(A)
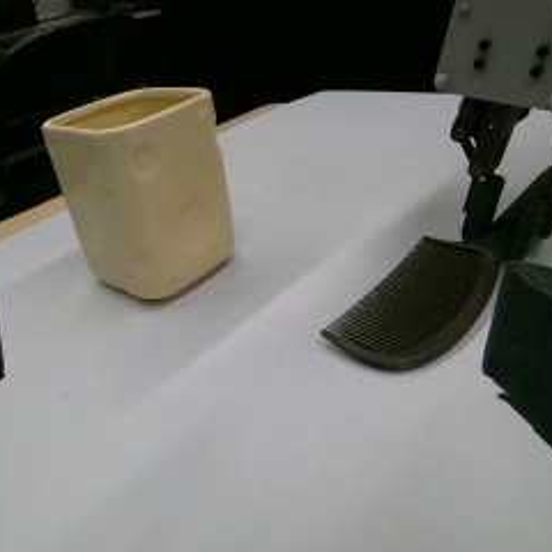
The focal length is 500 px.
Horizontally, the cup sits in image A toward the left.
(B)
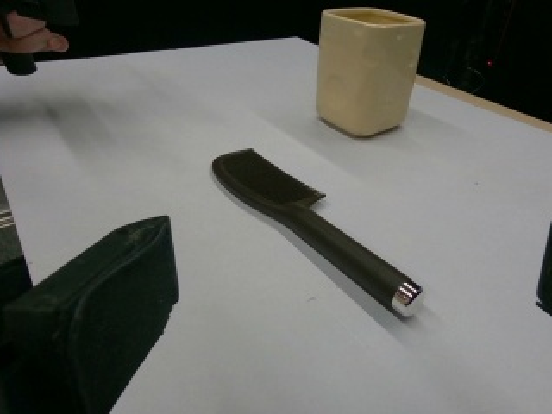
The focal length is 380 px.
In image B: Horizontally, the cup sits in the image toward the right.
